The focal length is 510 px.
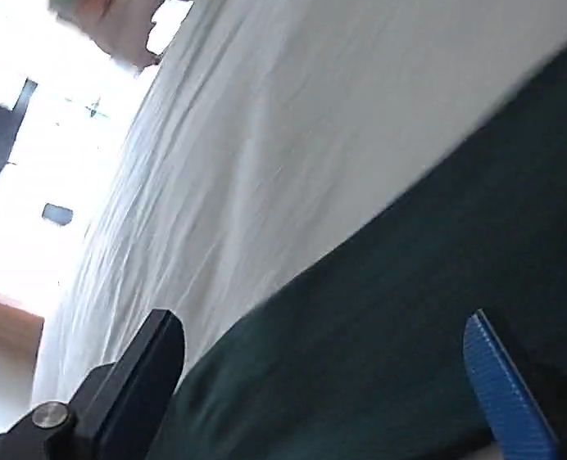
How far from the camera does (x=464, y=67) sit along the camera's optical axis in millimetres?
246

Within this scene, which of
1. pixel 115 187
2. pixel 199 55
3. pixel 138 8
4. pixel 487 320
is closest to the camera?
pixel 487 320

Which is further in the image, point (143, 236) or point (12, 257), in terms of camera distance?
point (12, 257)

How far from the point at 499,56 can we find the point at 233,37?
570 millimetres

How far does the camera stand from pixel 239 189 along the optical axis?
1.488ft

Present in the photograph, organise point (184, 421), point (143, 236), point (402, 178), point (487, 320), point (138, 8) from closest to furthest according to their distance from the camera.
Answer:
point (487, 320), point (402, 178), point (184, 421), point (143, 236), point (138, 8)

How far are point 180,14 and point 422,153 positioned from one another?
192.8cm

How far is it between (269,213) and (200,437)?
17.2 cm

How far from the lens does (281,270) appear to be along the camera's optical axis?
336 mm

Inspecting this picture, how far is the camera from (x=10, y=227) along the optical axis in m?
2.433

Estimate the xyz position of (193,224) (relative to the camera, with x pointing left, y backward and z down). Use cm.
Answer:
(9.5, -52.7, -0.5)

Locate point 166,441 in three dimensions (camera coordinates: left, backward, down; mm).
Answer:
(85, -334, 153)

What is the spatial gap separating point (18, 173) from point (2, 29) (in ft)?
2.419

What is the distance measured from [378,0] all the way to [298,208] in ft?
0.572

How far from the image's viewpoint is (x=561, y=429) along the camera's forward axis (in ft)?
0.222

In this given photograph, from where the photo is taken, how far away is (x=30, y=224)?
2497mm

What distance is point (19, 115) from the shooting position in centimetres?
222.5

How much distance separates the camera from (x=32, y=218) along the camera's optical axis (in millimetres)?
2458

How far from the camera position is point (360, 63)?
346mm

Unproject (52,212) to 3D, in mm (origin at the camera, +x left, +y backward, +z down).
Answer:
(1228, -2474, -71)

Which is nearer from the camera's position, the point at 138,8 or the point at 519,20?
the point at 519,20

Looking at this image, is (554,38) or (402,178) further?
(402,178)

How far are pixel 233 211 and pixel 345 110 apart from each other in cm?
15.5
